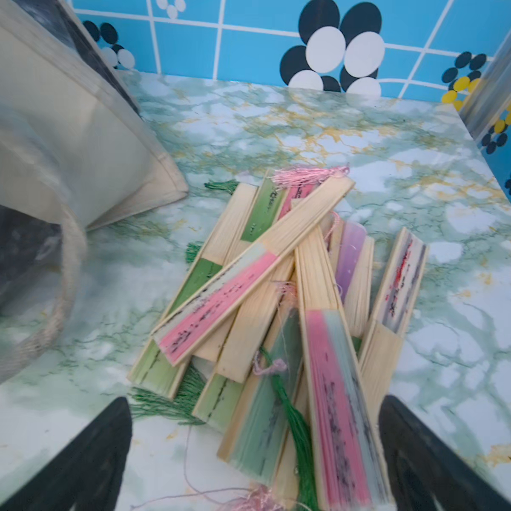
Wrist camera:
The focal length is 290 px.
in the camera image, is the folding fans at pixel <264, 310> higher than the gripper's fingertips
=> yes
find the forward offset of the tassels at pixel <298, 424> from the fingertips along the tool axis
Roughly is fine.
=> 0.05 meters
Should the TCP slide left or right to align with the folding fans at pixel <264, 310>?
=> right
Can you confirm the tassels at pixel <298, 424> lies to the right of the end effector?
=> yes
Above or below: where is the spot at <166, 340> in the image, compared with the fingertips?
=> above
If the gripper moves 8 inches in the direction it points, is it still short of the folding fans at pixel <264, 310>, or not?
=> no
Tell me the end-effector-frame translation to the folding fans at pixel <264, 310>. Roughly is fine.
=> right 0.01 meters, then down 0.05 meters, then forward 0.12 meters
